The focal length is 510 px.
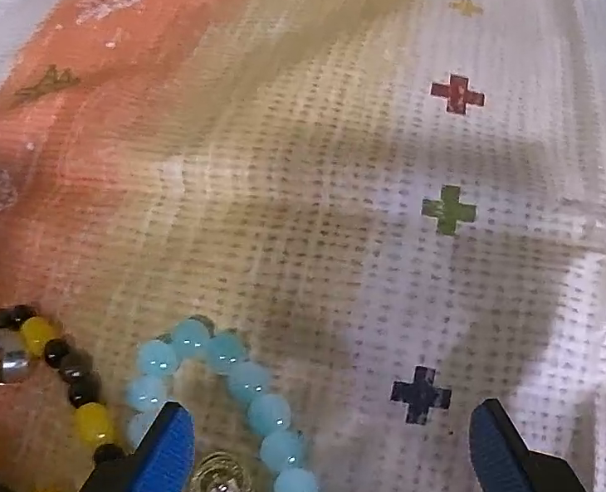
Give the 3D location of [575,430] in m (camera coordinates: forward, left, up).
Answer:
(0.117, -0.073, -0.049)

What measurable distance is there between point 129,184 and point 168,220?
25 mm

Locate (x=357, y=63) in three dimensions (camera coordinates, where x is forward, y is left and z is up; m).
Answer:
(0.192, -0.020, 0.072)

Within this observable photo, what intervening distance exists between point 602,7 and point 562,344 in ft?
0.61

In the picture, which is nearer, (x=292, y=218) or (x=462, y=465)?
(x=462, y=465)

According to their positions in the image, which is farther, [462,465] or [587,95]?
[587,95]

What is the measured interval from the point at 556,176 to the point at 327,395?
0.343ft

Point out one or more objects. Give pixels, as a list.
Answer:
- pale blue glass-bead bracelet (282,450)

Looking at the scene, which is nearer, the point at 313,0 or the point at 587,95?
the point at 587,95

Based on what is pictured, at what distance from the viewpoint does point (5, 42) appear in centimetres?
24.6

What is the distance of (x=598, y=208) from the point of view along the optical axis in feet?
0.49

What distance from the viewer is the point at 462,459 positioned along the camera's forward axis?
0.12m

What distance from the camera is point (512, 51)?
0.19 m

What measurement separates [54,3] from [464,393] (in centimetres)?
29.9

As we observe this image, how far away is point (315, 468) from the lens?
0.12 m

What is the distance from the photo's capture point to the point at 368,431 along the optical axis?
0.13m

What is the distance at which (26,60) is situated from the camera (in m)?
0.23

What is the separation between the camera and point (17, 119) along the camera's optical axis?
209 mm
